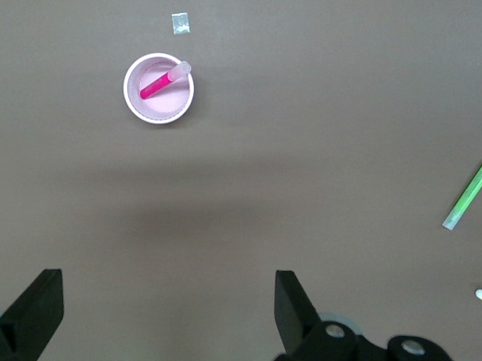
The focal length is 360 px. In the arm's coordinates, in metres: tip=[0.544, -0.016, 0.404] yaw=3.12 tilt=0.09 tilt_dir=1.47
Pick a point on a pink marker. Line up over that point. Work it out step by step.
Pink marker: pixel (183, 69)
Where the gripper would land: (188, 135)
Offset right in the image ≈ -0.003 m
Offset up in the image ≈ 0.101 m
Image right, in the arm's axes = (cos(yaw), sin(yaw)) = (cos(3.12), sin(3.12)) = (-1.000, 0.022)
Image up, in the arm's axes = (-sin(yaw), cos(yaw)) = (-0.022, -1.000)
Move = offset right × image right + offset up × image up = -0.003 × (-1.000, 0.022) + 0.101 × (-0.022, -1.000) = (0.001, -0.101) m
Goal = tip + move = (0.544, -0.016) + (0.001, -0.101) = (0.545, -0.117) m
Distance to move = √(0.001² + (-0.101)²) = 0.101 m
Lined up before the move (within 0.02 m)? 0.101 ≥ 0.02, so no
